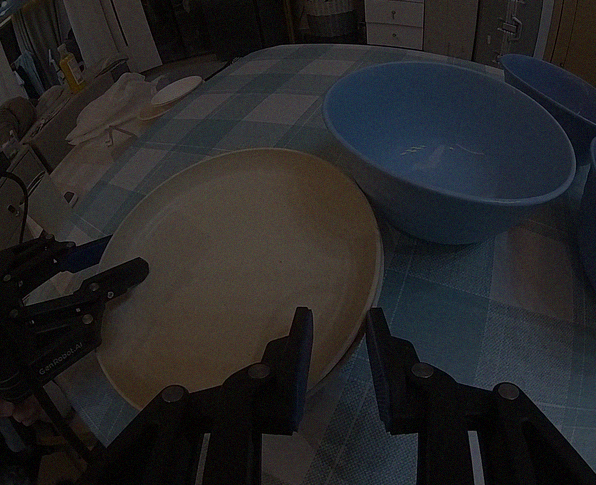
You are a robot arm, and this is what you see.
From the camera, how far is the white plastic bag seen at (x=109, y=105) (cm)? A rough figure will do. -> ~70 centimeters
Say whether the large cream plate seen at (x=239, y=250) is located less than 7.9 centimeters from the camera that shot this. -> No
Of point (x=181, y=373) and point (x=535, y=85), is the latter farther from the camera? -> Yes
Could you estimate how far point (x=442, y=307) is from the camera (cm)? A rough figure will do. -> ~18 centimeters
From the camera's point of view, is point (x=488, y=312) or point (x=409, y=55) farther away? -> Point (x=409, y=55)
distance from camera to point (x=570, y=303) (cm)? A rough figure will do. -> ~15 centimeters
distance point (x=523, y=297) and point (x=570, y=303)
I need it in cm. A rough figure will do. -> ~5 centimeters
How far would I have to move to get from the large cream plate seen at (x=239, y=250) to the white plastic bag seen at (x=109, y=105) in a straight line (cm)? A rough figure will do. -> ~90 centimeters
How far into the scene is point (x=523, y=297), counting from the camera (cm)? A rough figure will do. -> ~16 centimeters
